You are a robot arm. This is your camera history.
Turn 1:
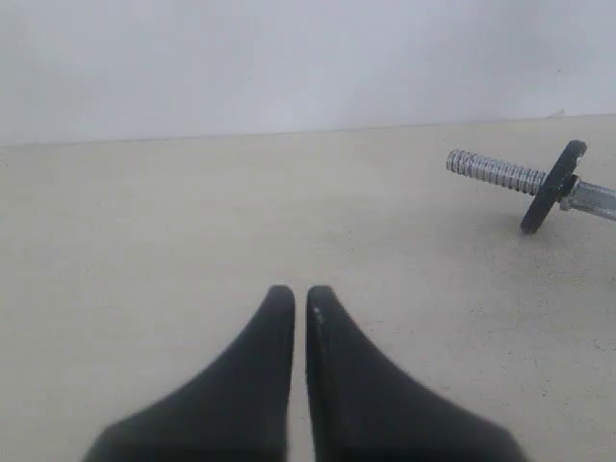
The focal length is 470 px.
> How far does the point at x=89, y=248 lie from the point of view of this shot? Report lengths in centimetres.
That's 41.9cm.
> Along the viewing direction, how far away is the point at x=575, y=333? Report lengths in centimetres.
Around 31.4cm.
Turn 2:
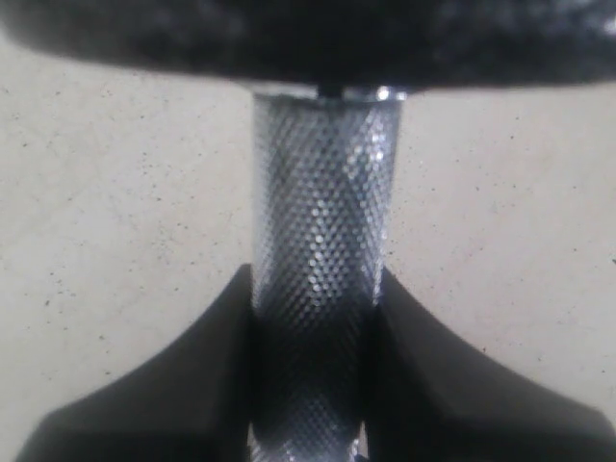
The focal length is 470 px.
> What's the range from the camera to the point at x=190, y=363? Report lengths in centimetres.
Approximately 7.6cm.
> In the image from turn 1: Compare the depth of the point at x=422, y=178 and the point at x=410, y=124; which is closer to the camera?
Closer: the point at x=422, y=178
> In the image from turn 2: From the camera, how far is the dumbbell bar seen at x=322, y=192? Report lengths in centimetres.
It's 8.6cm away.
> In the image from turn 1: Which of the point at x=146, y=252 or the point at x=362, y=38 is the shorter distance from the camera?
The point at x=146, y=252 is closer.
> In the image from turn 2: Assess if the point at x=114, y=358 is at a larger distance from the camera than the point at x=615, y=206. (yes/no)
no
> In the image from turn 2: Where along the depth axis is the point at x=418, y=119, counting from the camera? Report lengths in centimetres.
18.7cm or so.
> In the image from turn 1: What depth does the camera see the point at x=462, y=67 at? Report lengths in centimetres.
I'd say 56.6cm.
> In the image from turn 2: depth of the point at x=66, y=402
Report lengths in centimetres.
16.5cm, roughly.
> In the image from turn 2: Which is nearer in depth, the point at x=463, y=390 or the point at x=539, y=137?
That would be the point at x=463, y=390.
